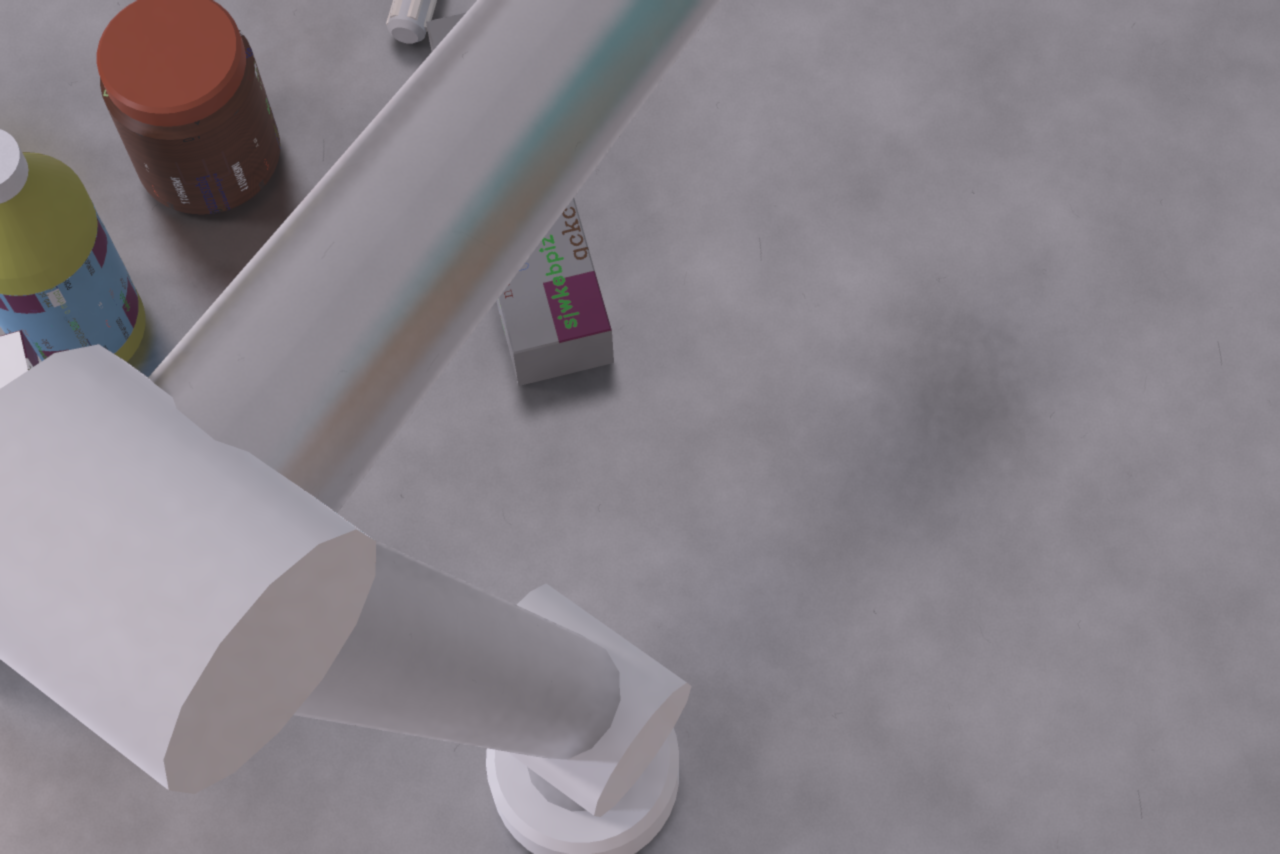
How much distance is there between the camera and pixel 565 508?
0.993m

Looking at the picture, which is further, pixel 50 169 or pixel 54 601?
pixel 50 169

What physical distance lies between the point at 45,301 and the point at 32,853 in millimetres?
241

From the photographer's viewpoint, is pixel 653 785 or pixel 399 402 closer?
pixel 399 402

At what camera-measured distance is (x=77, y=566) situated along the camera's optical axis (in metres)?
0.400

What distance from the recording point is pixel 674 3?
53.7cm

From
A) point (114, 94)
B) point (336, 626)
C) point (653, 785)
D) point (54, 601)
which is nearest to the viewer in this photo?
point (54, 601)

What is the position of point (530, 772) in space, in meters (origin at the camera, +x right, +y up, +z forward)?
(-0.045, -0.143, 0.885)

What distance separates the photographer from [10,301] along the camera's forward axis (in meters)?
0.942

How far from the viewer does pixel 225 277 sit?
1.044 metres

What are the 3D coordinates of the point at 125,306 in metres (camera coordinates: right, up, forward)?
(-0.240, 0.056, 1.000)

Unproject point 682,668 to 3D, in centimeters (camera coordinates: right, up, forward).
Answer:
(1.9, -10.8, 96.1)

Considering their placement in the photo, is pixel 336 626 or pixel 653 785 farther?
pixel 653 785

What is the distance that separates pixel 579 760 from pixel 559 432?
0.241m

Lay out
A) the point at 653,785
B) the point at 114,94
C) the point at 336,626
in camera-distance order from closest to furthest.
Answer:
the point at 336,626, the point at 653,785, the point at 114,94

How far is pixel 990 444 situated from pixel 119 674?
65.8cm

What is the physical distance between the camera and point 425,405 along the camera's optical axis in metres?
1.015

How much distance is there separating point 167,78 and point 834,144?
12.82 inches

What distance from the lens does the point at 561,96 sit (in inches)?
19.75

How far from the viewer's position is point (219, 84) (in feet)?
3.201

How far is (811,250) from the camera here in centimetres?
104.4

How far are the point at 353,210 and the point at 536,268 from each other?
53.7cm

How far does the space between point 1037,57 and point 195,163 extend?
1.386 ft
